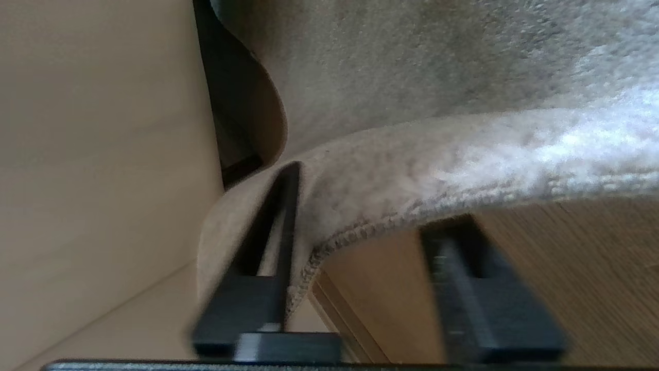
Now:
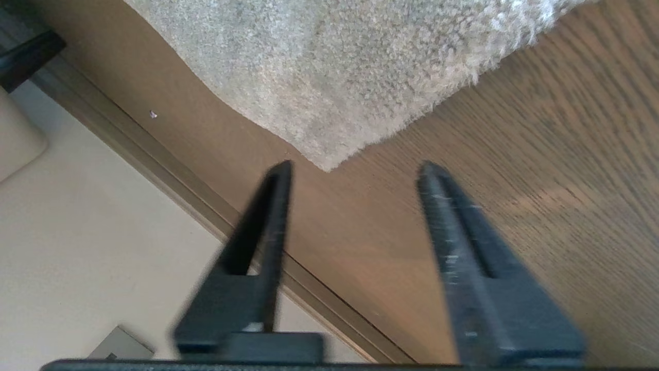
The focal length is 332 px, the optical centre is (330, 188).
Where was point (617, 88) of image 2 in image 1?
out of view
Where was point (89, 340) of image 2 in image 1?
out of view
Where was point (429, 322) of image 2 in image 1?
out of view
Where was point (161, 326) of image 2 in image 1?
out of view
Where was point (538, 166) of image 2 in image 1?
out of view
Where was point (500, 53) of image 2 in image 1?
out of view
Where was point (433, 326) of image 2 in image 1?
out of view
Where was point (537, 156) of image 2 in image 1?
out of view
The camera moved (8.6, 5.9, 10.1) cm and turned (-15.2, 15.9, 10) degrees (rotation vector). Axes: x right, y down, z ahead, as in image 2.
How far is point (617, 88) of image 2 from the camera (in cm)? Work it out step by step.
Same point in image 1: out of view, so can't triangulate
Estimated depth: about 16.2 cm
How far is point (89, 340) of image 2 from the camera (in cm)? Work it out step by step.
Same point in image 1: out of view, so can't triangulate
Estimated depth: about 58.4 cm
